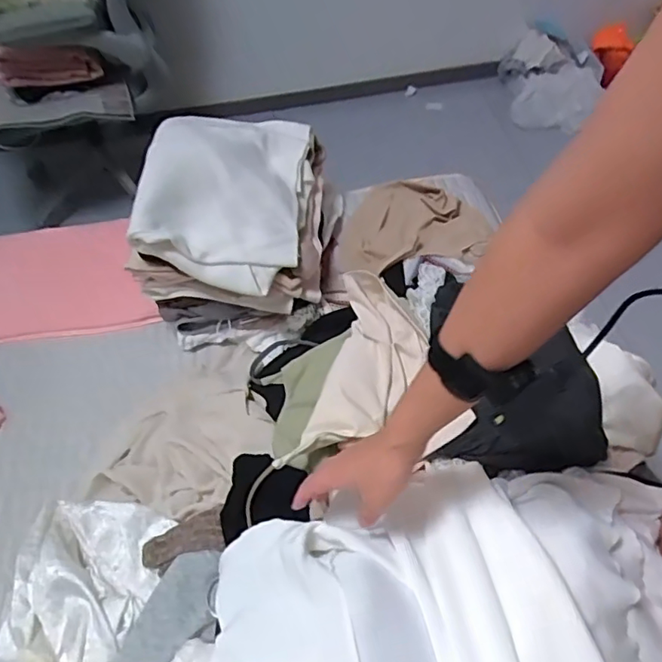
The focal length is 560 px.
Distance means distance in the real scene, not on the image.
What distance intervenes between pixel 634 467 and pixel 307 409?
1.395 feet

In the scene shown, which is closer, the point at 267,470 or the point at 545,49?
the point at 267,470

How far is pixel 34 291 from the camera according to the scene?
0.958 m

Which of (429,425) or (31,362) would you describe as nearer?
(429,425)

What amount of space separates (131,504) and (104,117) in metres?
1.080

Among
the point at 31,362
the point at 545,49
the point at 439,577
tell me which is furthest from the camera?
the point at 545,49

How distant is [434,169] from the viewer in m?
2.025

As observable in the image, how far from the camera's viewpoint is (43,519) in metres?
0.710

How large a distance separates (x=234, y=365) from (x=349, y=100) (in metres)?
1.479

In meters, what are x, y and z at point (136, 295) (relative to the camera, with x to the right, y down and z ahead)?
(-0.336, -0.062, 0.967)

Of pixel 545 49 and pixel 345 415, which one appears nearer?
pixel 345 415

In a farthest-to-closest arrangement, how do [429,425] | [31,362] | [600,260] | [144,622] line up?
1. [31,362]
2. [144,622]
3. [429,425]
4. [600,260]

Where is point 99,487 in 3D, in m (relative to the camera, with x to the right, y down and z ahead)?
(-0.317, 0.214, 0.765)

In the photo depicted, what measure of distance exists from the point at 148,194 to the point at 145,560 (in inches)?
18.50

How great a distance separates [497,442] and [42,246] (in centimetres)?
83.6

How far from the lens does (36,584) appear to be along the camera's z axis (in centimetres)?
67.8

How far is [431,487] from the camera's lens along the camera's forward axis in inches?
24.79

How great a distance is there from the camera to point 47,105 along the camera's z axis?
1332mm

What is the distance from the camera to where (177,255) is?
30.35 inches

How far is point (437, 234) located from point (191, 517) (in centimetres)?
60.8

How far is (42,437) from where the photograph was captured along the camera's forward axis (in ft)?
2.821

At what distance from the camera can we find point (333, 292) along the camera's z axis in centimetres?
93.3

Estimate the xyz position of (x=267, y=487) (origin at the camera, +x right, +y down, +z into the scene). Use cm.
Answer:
(-7.2, 17.7, 63.2)
